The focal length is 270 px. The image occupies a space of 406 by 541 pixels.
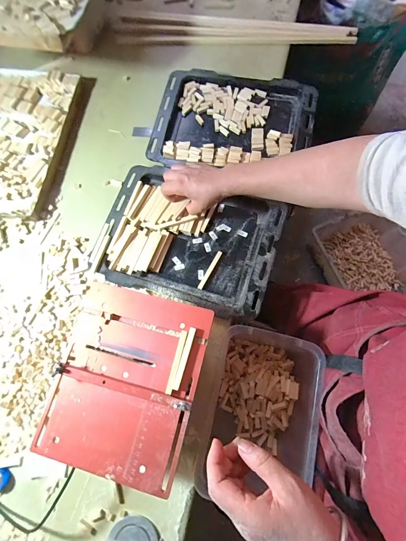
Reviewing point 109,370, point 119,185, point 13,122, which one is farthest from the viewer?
point 13,122

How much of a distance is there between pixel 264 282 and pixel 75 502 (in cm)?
48.7

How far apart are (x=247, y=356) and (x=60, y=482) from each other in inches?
15.44

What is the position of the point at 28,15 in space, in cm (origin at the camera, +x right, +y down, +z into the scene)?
(-34.4, -50.4, 52.7)

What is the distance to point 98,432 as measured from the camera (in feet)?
1.161

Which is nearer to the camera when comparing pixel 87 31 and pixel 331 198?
pixel 331 198

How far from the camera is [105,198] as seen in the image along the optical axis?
596mm

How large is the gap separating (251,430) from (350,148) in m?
0.530

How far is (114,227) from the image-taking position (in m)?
0.552

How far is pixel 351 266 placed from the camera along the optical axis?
1149mm

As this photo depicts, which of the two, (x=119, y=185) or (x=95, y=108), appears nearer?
(x=119, y=185)

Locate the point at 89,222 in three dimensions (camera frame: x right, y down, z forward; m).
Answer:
(-0.248, -0.106, 0.584)

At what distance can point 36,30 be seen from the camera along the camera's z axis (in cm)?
51.7

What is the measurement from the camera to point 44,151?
0.629 meters

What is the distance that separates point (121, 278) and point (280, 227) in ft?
1.069

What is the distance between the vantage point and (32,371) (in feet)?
1.600

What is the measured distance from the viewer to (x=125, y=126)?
64.7cm

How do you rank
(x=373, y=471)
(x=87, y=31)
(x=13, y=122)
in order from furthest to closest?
(x=87, y=31)
(x=13, y=122)
(x=373, y=471)

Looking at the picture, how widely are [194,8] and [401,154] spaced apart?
80.1cm

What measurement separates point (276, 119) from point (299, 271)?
720 mm

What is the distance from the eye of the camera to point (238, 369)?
56.0cm

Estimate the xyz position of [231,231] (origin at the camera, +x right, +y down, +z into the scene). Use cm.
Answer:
(5.9, -8.0, 55.0)

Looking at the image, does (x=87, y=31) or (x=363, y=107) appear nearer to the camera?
(x=87, y=31)
